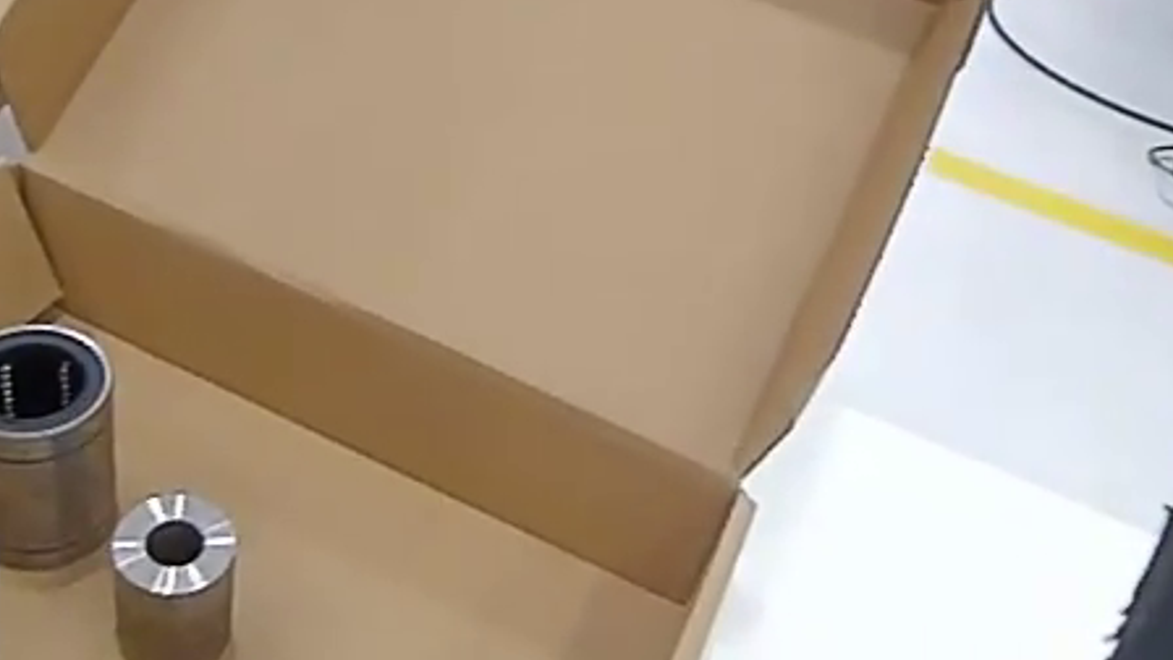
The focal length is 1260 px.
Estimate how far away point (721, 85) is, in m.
0.489
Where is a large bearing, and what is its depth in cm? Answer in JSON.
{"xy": [30, 396], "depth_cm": 42.9}
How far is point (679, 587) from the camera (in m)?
0.475
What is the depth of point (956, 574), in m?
0.521
